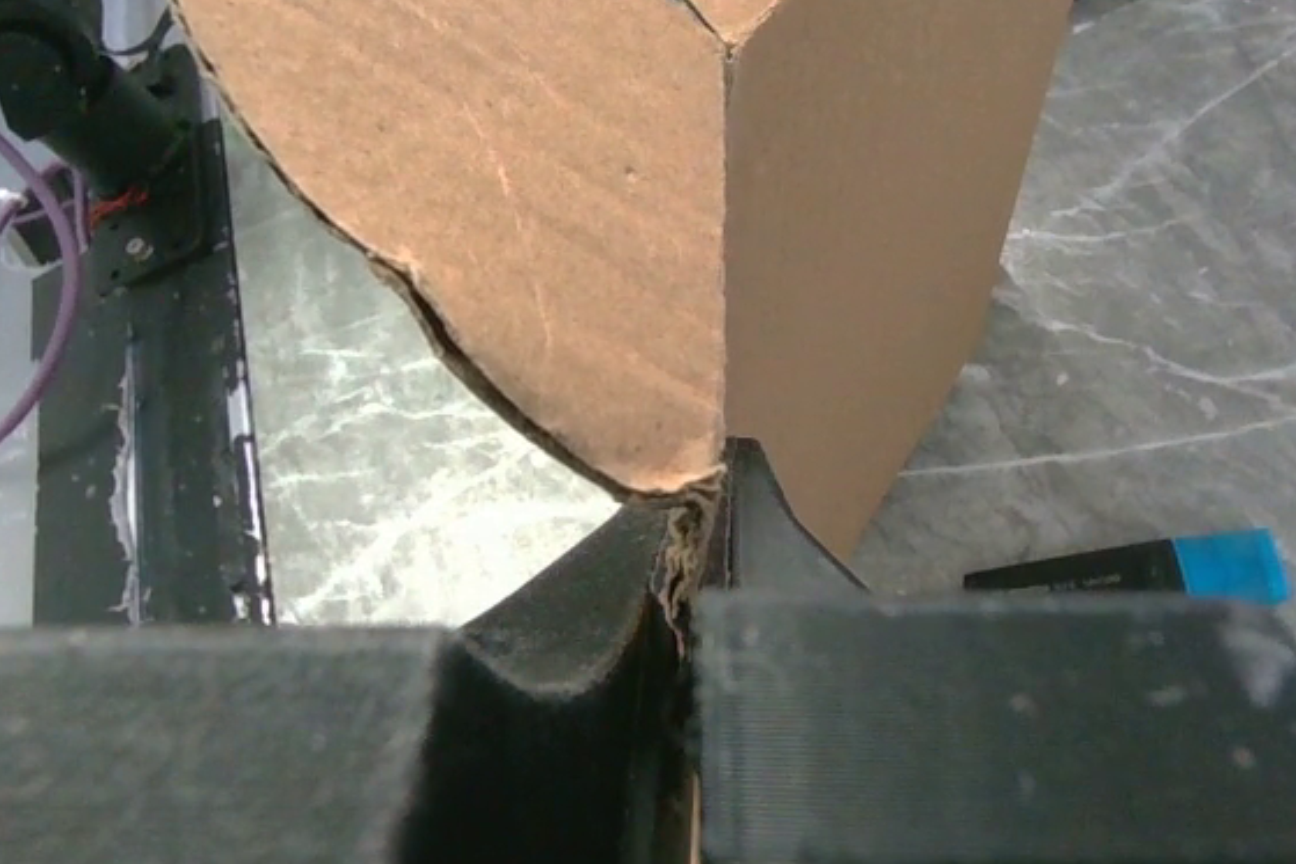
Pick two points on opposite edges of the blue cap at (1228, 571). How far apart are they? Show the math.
Physical span ≈ 3.3 cm
Opposite edges: (1183, 577), (1282, 564)
Span in pixels = √((1282 − 1183)² + (577 − 564)²) = 100 px
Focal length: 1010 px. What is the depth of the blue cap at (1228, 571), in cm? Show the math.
Depth = focal length × physical span / span in pixels = 1010 × 3.3 / 100 = 33.3 cm
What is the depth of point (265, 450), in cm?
49.0
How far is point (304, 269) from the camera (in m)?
0.546
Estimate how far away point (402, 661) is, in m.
0.033
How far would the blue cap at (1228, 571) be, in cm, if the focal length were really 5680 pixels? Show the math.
Depth = focal length × physical span / span in pixels = 5680 × 3.3 / 100 = 187.4 cm
